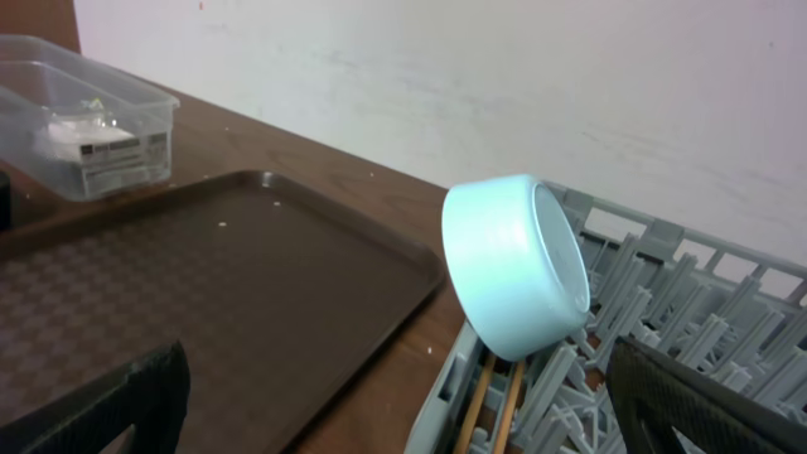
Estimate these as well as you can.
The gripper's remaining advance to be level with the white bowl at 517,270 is 0.112 m.
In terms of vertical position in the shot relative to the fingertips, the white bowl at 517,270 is further up.
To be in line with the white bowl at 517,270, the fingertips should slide 0.060 m to the right.
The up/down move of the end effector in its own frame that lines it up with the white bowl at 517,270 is 0.038 m down.
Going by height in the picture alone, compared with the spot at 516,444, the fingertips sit higher.
